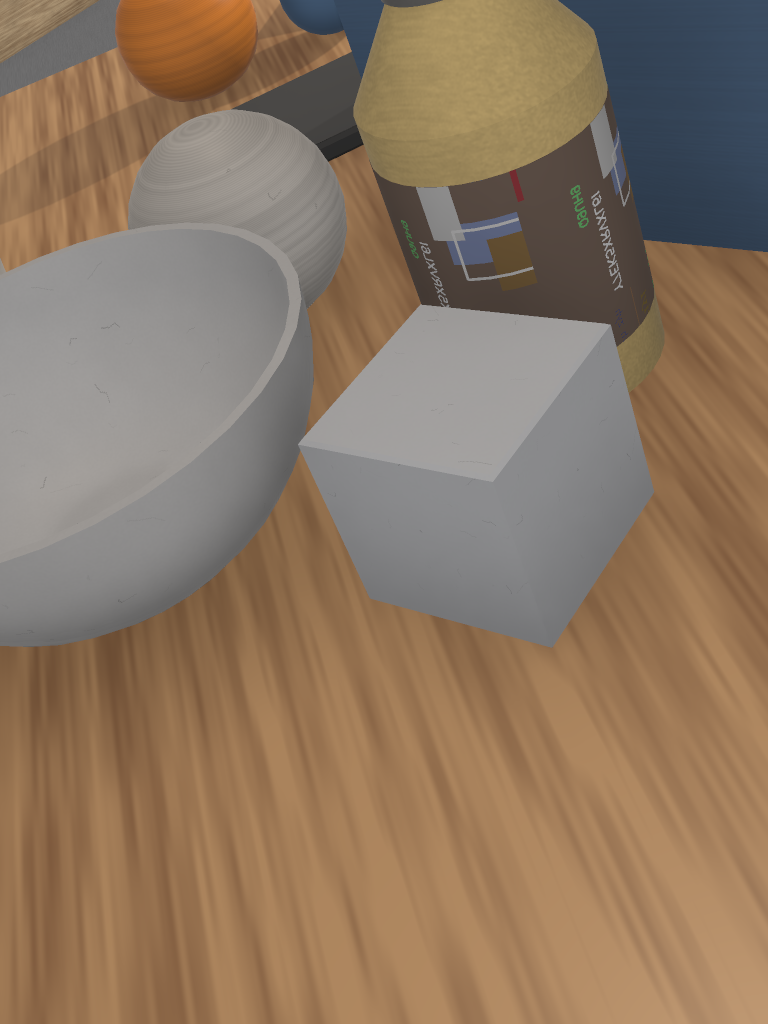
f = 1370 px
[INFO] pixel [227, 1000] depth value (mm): 257
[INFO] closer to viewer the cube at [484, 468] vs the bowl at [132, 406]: cube
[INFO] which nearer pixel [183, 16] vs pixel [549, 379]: pixel [549, 379]
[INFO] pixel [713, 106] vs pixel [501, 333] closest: pixel [501, 333]
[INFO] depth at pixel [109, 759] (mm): 314
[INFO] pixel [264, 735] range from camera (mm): 304
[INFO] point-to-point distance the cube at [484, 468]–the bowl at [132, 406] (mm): 164
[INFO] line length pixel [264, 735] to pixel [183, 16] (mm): 360
